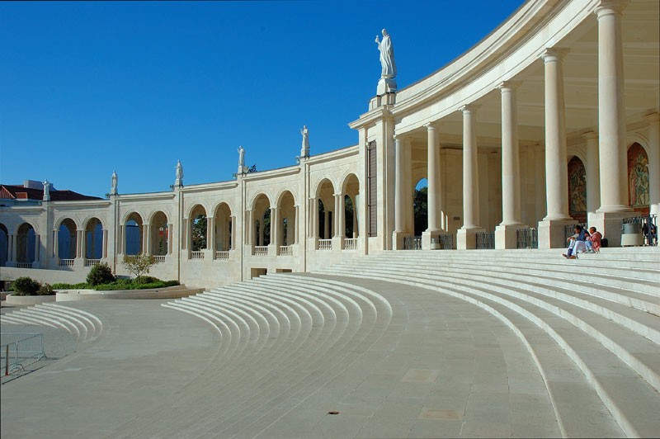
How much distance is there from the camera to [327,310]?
63.6ft

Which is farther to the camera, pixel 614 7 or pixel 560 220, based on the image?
pixel 560 220

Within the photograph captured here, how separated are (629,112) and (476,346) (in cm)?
2697

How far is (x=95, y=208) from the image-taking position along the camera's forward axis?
2655 inches

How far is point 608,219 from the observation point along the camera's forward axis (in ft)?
56.4

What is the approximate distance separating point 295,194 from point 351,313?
3434 cm

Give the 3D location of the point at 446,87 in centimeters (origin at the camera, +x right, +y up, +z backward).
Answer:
(615, 697, -3017)

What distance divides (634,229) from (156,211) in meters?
56.0

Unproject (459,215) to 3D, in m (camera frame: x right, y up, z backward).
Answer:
(9.14, 0.26, -40.56)

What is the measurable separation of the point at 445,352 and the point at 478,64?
20.4m

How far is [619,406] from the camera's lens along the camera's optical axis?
18.0 feet

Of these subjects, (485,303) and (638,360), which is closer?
(638,360)

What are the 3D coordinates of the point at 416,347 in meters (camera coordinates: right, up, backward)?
(1.53, -2.27, -10.15)

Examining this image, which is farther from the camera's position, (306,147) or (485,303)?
(306,147)

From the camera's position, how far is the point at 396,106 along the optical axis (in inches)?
1399

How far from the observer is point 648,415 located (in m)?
5.23

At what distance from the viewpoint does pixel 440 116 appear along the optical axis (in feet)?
104

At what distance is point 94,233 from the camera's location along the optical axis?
7144cm

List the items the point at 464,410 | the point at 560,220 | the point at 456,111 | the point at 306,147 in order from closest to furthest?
the point at 464,410 → the point at 560,220 → the point at 456,111 → the point at 306,147

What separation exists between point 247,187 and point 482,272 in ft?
127

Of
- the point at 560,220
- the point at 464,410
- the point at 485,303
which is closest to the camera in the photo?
the point at 464,410

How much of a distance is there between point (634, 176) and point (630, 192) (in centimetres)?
101

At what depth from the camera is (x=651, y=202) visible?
98.4 feet
